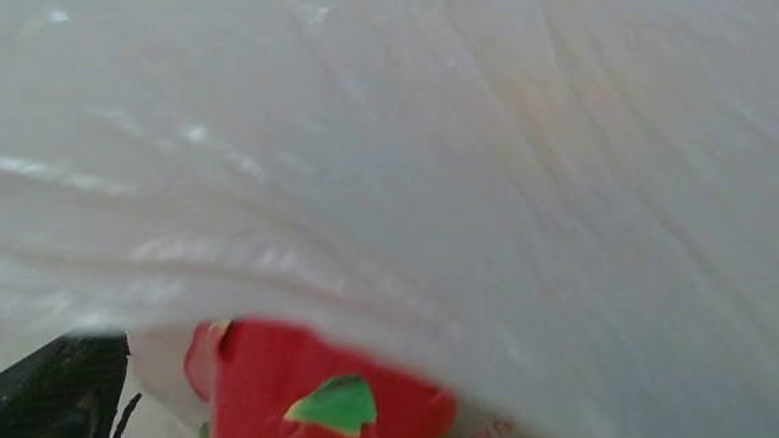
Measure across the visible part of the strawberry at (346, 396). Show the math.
Actual size: about 8.8 cm
Edge pixels: (208, 396), (452, 396)
Apparent size = 452 - 208 = 244 px
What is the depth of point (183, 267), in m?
0.290
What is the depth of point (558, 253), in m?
0.249
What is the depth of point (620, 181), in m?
0.253
